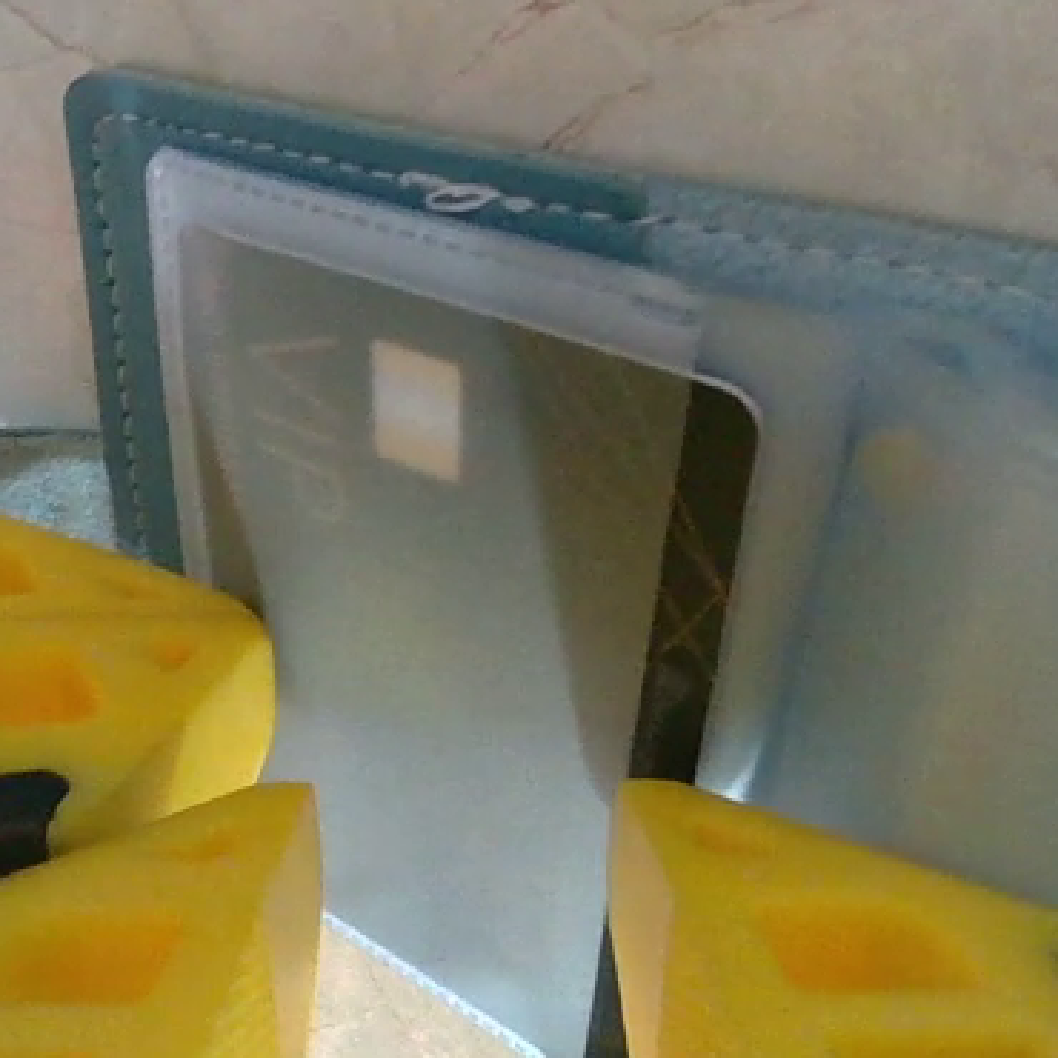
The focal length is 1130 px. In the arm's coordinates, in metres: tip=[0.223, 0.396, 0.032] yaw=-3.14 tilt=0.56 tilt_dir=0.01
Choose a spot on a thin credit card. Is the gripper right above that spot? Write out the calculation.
Thin credit card: at (473, 513)
Going straight down, the gripper lands at: (533, 748)
Error right in the picture: about -0.007 m
Error up in the picture: about 0.023 m
Picture right, in the arm's axes = (cos(yaw), sin(yaw)) = (cos(-3.14), sin(-3.14)) = (-1.000, -0.002)
Picture up, in the arm's axes = (-sin(yaw), cos(yaw)) = (0.002, -1.000)
Move = error right * picture right + error up * picture up = -0.007 * (-1.000, -0.002) + 0.023 * (0.002, -1.000) = (0.007, -0.023) m
New position = tip + move = (0.223, 0.396) + (0.007, -0.023) = (0.230, 0.373) m
Distance to move = sqrt(0.007^2 + (-0.023)^2) = 0.024 m
Lined up (within 0.02 m)? 0.024 >= 0.02, so no
